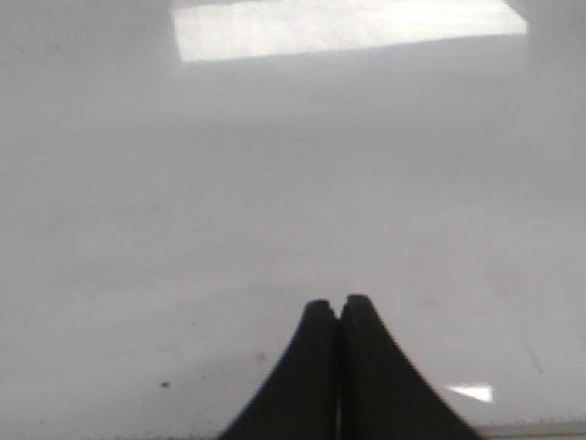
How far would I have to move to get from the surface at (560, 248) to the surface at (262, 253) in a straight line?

8 centimeters

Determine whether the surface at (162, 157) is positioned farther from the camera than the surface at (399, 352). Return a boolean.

true

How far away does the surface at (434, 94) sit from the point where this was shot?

16 centimeters

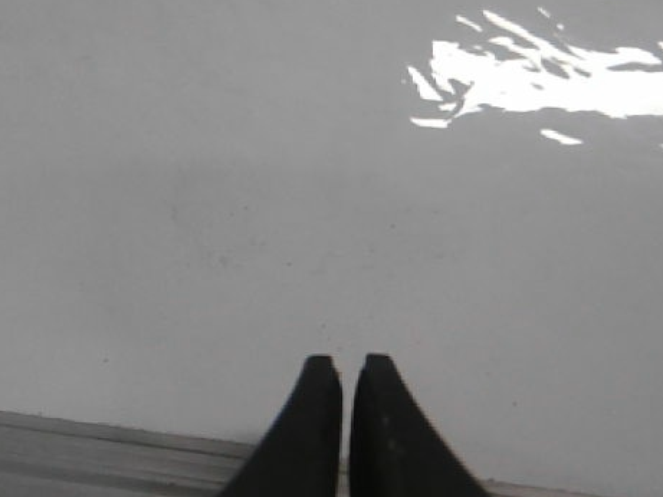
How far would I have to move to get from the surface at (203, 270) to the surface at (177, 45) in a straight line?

6 centimeters

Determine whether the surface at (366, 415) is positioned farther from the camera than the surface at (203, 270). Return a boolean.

false

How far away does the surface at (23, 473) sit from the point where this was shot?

16 centimeters

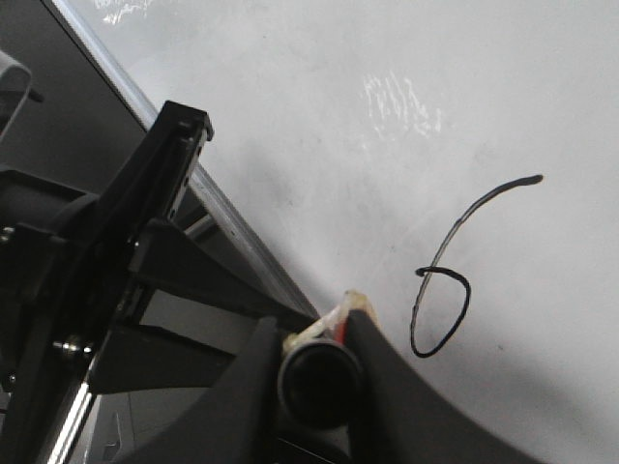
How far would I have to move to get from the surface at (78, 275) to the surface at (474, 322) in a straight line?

16 centimeters

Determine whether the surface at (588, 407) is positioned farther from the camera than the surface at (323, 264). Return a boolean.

false

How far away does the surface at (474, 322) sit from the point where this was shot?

22 centimeters

